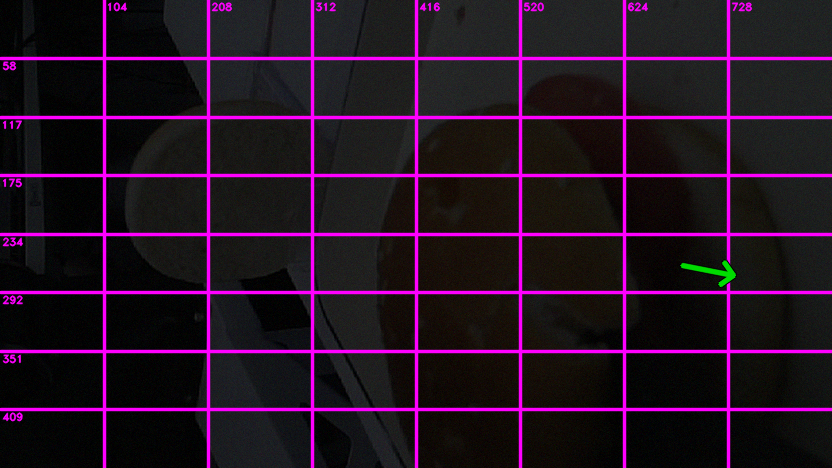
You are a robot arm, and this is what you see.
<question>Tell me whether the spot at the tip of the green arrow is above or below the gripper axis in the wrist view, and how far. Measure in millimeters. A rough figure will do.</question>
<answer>9 millimetres up.</answer>
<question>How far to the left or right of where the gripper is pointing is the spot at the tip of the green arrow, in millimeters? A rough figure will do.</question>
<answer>67 millimetres to the right.</answer>
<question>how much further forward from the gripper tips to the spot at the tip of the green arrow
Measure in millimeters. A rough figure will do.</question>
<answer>18 millimetres.</answer>
